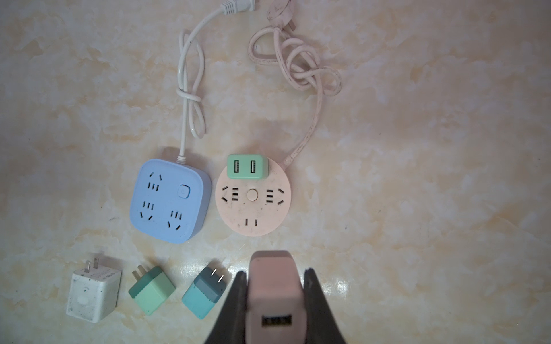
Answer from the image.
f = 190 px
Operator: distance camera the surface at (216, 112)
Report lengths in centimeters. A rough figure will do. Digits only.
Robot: 29
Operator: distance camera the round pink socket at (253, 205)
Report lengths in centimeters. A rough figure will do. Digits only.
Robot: 25
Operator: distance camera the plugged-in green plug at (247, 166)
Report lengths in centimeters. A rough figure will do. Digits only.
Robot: 20
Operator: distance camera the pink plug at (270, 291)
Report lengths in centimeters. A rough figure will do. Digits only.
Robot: 8
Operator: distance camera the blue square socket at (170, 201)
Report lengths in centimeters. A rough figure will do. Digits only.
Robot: 26
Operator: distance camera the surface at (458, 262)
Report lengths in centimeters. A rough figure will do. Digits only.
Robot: 25
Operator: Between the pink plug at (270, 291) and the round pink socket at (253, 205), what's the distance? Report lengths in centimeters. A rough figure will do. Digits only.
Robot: 17
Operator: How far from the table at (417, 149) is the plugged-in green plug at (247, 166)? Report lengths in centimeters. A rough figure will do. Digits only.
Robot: 23
